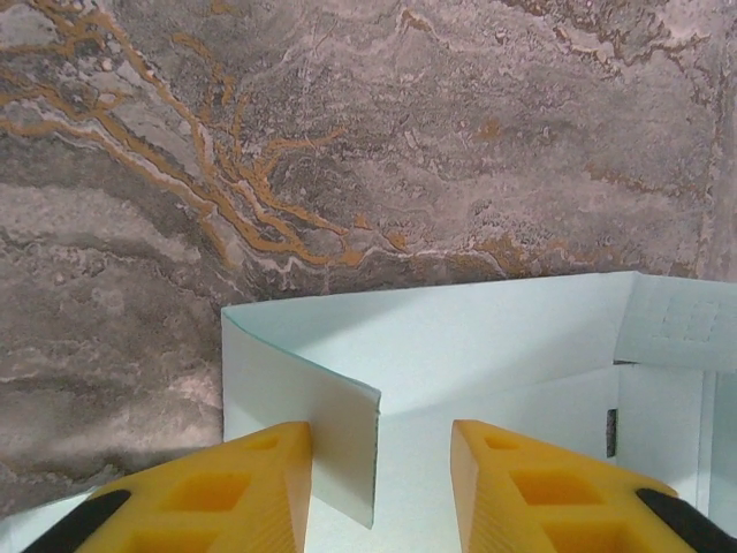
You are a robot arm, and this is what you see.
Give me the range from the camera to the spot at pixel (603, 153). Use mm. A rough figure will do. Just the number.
166
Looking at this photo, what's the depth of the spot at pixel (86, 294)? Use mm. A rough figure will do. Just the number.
100
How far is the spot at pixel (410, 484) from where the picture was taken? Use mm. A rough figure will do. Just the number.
138
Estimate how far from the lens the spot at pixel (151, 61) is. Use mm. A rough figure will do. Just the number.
102
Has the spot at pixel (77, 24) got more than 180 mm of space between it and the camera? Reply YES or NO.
NO
